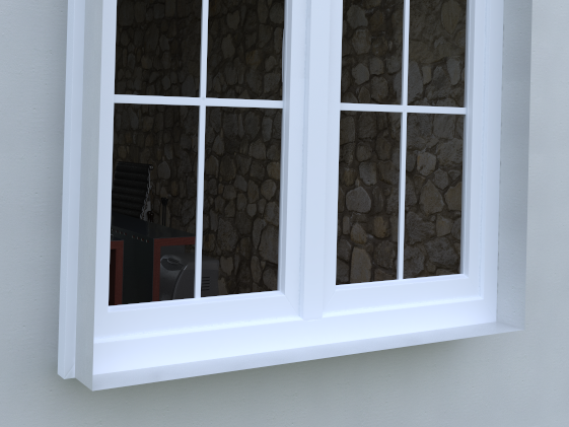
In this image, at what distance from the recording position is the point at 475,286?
3.11m

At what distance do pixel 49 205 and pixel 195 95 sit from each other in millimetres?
4220

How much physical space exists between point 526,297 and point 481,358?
30 cm

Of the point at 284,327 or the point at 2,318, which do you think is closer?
the point at 2,318

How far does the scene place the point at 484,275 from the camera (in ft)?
10.2

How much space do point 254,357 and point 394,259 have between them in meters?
2.19

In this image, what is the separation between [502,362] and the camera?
3.39m

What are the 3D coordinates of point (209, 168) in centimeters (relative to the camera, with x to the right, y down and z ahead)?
(-53, -32, 638)

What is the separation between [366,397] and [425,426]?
29 cm

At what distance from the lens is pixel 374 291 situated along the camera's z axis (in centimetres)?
288

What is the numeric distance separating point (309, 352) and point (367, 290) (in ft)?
1.02

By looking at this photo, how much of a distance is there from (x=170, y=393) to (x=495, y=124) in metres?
1.39

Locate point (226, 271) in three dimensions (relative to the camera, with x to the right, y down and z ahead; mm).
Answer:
(-395, 389, 6205)

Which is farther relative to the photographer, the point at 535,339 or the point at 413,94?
the point at 413,94

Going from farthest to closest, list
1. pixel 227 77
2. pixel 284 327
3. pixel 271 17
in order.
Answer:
pixel 227 77, pixel 271 17, pixel 284 327

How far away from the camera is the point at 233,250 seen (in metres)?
6.12

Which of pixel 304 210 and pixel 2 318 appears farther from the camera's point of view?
pixel 304 210

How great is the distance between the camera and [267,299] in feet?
8.75

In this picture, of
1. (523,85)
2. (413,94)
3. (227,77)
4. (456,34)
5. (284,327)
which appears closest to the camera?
(284,327)

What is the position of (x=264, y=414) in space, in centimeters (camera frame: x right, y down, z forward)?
(-6, 61, 285)

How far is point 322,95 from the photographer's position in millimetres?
2680

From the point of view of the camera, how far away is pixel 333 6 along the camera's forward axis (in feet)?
8.82

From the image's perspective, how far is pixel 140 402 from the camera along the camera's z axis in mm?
2619
